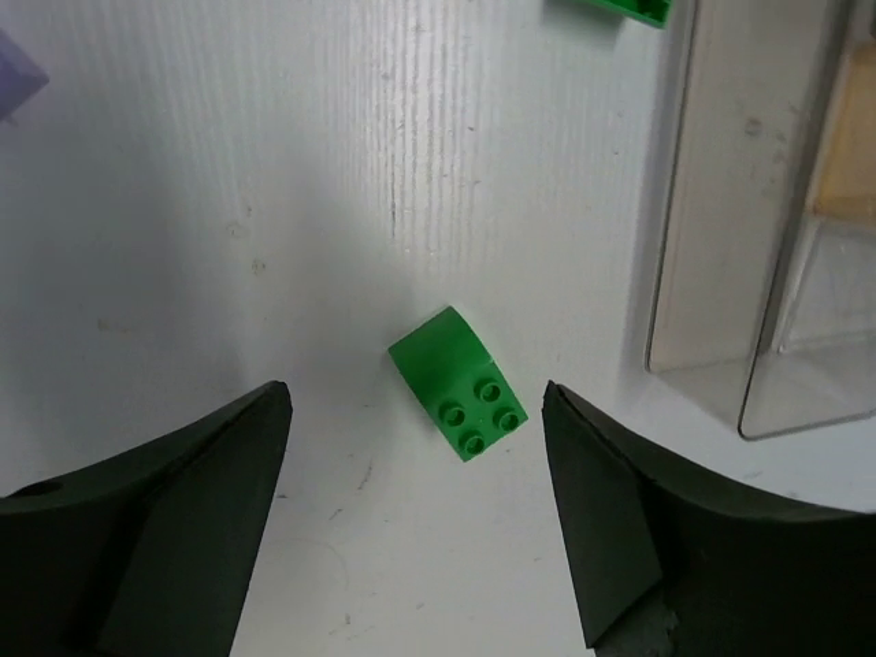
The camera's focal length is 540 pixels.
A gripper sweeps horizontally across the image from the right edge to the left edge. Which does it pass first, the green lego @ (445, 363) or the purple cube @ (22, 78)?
The green lego.
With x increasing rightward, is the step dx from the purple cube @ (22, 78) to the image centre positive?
Yes.
